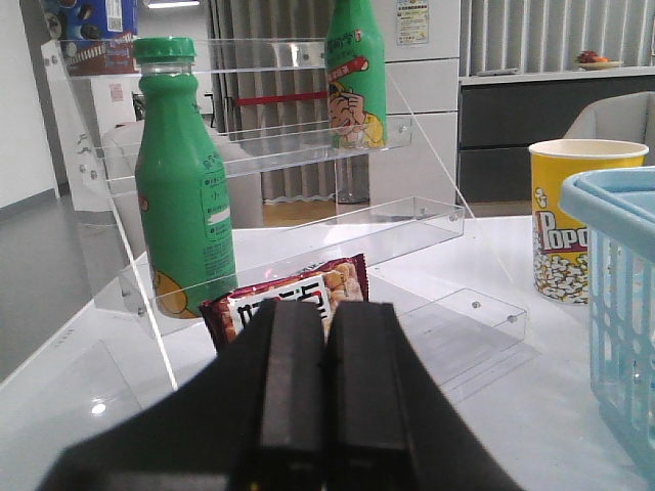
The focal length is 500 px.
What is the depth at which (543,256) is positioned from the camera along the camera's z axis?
1.949ft

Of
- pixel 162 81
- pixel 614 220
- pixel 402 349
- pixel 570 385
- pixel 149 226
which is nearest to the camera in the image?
pixel 402 349

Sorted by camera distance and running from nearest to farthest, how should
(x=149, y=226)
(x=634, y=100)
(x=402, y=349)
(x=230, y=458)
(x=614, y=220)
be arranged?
(x=230, y=458), (x=402, y=349), (x=614, y=220), (x=149, y=226), (x=634, y=100)

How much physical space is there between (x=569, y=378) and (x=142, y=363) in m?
0.415

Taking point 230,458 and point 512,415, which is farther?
point 512,415

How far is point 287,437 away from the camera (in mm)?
73

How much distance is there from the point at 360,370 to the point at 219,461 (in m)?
0.031

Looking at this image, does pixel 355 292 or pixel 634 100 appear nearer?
pixel 355 292

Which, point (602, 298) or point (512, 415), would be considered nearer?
point (602, 298)

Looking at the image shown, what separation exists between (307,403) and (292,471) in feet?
0.035

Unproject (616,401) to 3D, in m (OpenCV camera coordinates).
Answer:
(0.212, 0.131, 0.372)

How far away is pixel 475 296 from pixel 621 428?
0.263m

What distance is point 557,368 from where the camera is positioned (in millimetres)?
471

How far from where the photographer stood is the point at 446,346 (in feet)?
1.705

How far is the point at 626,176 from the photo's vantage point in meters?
0.400

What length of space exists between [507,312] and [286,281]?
1.035 ft

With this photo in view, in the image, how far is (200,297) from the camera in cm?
37.7

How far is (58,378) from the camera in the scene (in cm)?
50.5

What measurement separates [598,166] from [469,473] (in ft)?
1.749

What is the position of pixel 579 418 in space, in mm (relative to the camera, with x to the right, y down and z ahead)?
(200, 156, 403)

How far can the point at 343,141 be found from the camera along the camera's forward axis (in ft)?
1.758

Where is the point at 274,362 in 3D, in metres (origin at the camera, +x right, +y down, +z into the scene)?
(-0.009, 0.025, 0.089)

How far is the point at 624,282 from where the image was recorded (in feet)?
1.094
